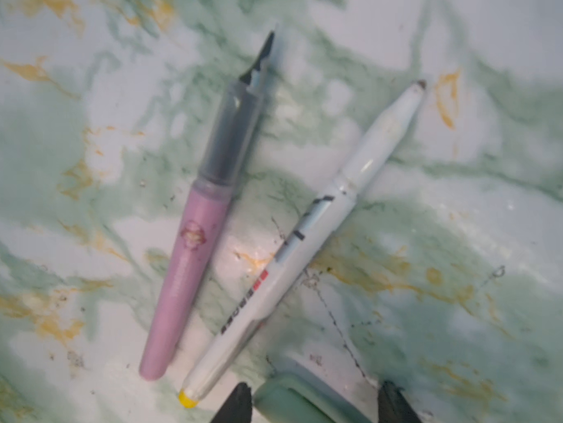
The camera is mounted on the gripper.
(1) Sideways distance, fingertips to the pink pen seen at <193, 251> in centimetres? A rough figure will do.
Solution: left: 4 centimeters
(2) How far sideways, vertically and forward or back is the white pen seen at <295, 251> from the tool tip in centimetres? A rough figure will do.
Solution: left: 0 centimeters, up: 5 centimeters, forward: 1 centimeter
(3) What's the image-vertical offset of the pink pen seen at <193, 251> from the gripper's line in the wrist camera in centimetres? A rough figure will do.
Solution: up: 5 centimeters
